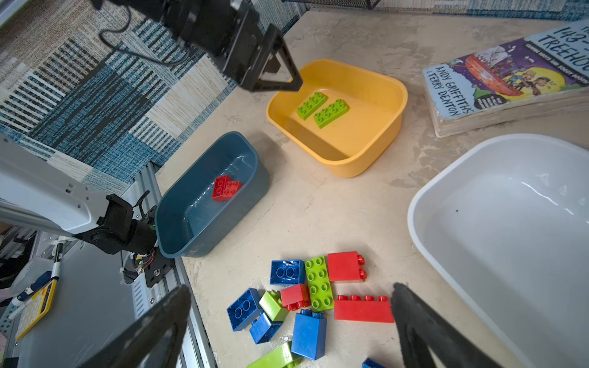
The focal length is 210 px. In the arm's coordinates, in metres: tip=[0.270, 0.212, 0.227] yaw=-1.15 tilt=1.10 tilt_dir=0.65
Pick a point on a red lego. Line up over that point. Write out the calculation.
Red lego: pixel (369, 309)
Where the gripper would land: (361, 318)
Gap right in the image ≈ 0.011 m
Gap up in the image ≈ 0.007 m
Image right, in the arm's axes = (cos(yaw), sin(yaw)) = (cos(-1.15), sin(-1.15)) = (0.408, -0.913)
Image up, in the arm's axes = (-sin(yaw), cos(yaw)) = (0.913, 0.408)
Move = gap right × image right + gap up × image up = 0.011 × (0.408, -0.913) + 0.007 × (0.913, 0.408) = (0.011, -0.007) m
New position = tip + move = (0.270, 0.212) + (0.011, -0.007) = (0.281, 0.205) m
Distance to move = √(0.011² + (-0.007)²) = 0.013 m
Lined up before the move (within 0.02 m)? 0.013 < 0.02, so yes
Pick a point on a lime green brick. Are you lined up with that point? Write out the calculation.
Lime green brick: pixel (316, 266)
Where the gripper would land: (361, 318)
Gap right in the image ≈ -0.055 m
Gap up in the image ≈ 0.061 m
Image right, in the arm's axes = (cos(yaw), sin(yaw)) = (cos(-1.15), sin(-1.15)) = (0.408, -0.913)
Image up, in the arm's axes = (-sin(yaw), cos(yaw)) = (0.913, 0.408)
Move = gap right × image right + gap up × image up = -0.055 × (0.408, -0.913) + 0.061 × (0.913, 0.408) = (0.033, 0.075) m
New position = tip + move = (0.270, 0.212) + (0.033, 0.075) = (0.303, 0.287) m
Distance to move = √(0.033² + 0.075²) = 0.082 m
Lined up (within 0.02 m)? 0.082 ≥ 0.02, so no
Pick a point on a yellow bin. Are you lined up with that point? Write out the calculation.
Yellow bin: pixel (346, 146)
Where the gripper would land: (361, 318)
Gap right in the image ≈ 0.017 m (measured in the arm's xy plane; from this camera angle, the point appears left of the landing spot)
Gap up in the image ≈ 0.254 m
Image right, in the arm's axes = (cos(yaw), sin(yaw)) = (cos(-1.15), sin(-1.15)) = (0.408, -0.913)
Image up, in the arm's axes = (-sin(yaw), cos(yaw)) = (0.913, 0.408)
Move = gap right × image right + gap up × image up = 0.017 × (0.408, -0.913) + 0.254 × (0.913, 0.408) = (0.239, 0.088) m
New position = tip + move = (0.270, 0.212) + (0.239, 0.088) = (0.509, 0.300) m
Distance to move = √(0.239² + 0.088²) = 0.255 m
Lined up (within 0.02 m)? 0.255 ≥ 0.02, so no
